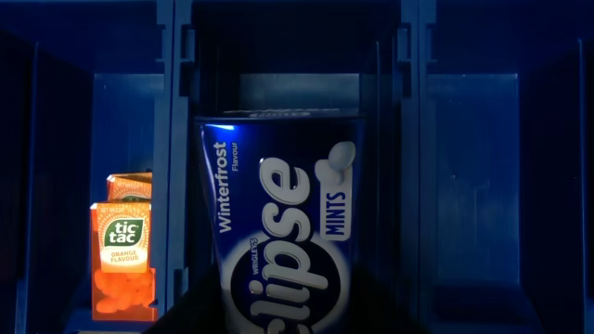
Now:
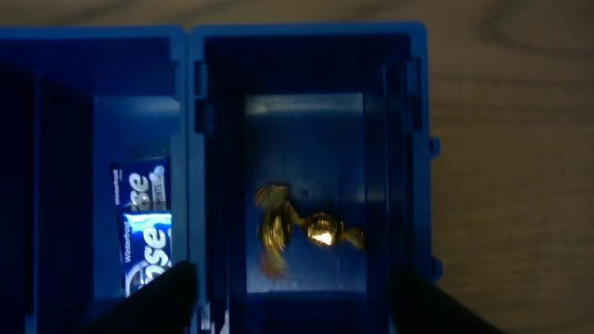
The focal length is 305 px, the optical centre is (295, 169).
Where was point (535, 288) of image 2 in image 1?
out of view
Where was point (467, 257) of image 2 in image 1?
out of view
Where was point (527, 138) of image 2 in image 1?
out of view
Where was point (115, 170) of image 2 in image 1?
moved
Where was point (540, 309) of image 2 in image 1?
out of view
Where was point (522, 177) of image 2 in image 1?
out of view
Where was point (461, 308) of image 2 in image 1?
on the gripper
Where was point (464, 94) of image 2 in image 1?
out of view
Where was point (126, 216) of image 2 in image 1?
moved
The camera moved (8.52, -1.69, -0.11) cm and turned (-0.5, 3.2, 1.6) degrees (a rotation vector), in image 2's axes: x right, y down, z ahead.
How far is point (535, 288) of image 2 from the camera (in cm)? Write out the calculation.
Same point in image 1: out of view, so can't triangulate
Depth by eye ≈ 20.6 cm
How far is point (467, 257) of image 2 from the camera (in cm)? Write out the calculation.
Same point in image 1: out of view, so can't triangulate
Depth by eye ≈ 20.6 cm
